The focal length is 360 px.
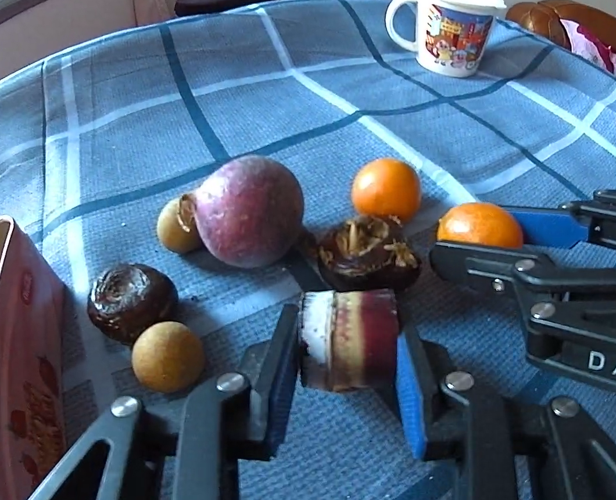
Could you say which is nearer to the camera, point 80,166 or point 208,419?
point 208,419

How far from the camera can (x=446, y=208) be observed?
0.188m

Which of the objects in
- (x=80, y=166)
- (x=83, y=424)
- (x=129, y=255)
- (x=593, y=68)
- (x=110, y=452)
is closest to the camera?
(x=110, y=452)

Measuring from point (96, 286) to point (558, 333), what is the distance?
0.163m

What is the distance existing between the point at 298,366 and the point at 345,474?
47 mm

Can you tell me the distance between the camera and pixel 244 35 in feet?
0.983

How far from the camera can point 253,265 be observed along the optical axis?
149mm

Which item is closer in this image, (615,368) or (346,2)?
(615,368)

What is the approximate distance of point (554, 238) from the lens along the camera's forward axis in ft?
0.440

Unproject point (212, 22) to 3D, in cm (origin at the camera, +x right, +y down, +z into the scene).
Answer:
(-10.1, -22.3, 29.3)

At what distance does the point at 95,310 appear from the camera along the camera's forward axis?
0.124 m

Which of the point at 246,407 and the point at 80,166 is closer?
the point at 246,407

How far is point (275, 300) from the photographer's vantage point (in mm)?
155

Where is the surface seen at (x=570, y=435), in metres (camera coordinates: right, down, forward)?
(0.053, 0.040, 0.051)

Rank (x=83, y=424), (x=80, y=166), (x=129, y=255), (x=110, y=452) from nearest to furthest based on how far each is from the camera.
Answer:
(x=110, y=452), (x=83, y=424), (x=129, y=255), (x=80, y=166)

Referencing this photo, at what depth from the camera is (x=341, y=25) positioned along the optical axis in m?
0.332

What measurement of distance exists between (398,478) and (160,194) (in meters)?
0.191

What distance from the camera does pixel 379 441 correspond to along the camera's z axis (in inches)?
4.50

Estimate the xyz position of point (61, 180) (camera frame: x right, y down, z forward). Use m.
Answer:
(-0.176, -0.044, 0.203)

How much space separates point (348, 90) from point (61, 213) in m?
0.244

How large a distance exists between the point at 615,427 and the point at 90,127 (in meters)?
0.390

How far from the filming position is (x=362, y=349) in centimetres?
10.0

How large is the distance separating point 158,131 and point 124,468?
0.799 feet
